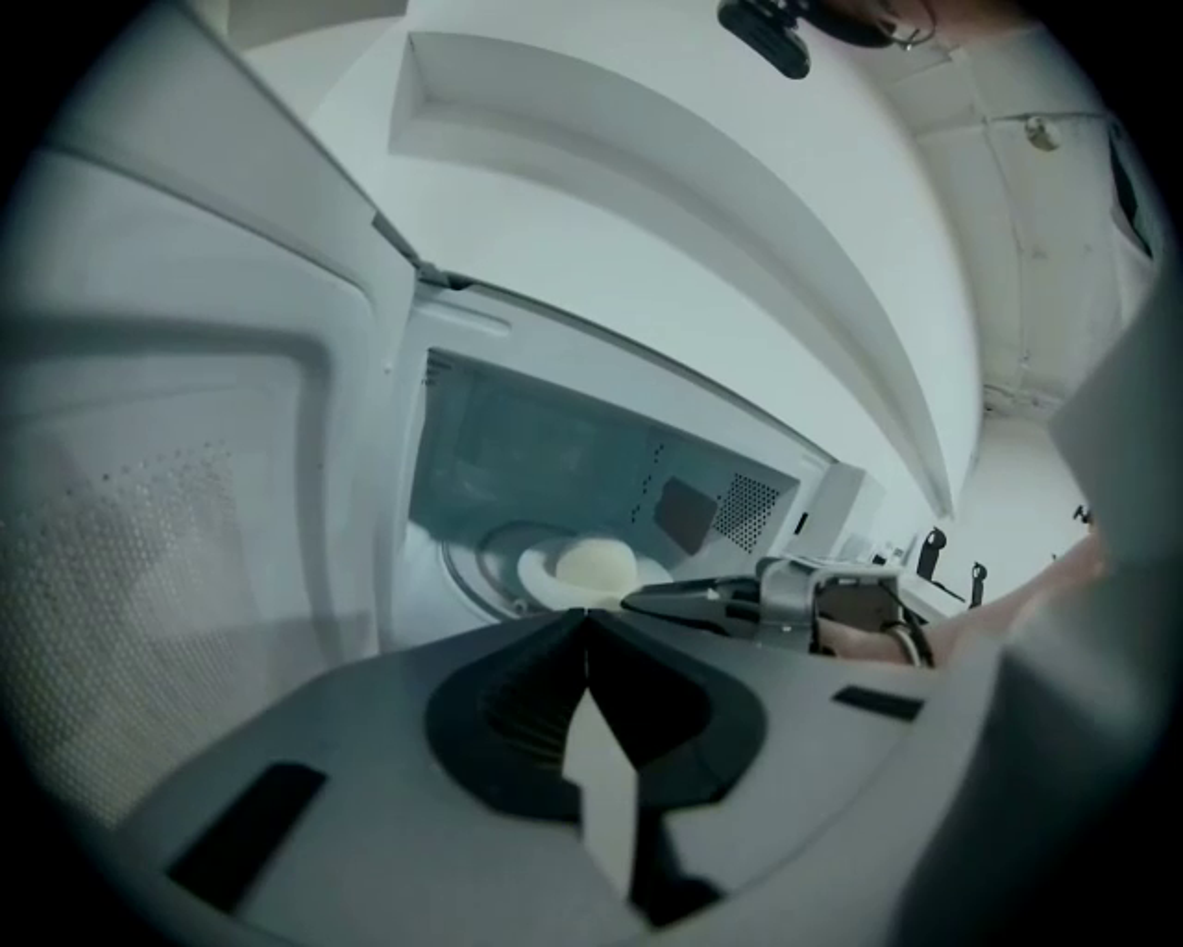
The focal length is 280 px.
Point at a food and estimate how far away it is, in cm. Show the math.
Location: (597, 565)
Edges: (591, 590), (610, 538)
Apparent span = sqrt((610 - 591)^2 + (590 - 538)^2) = 55 px
Real span ≈ 5.2 cm
Distance = focal length * real span / apparent span = 280 * 5.2 / 55 = 26.5 cm
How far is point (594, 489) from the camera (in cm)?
43.7
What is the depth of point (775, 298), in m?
0.516
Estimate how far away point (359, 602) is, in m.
0.109
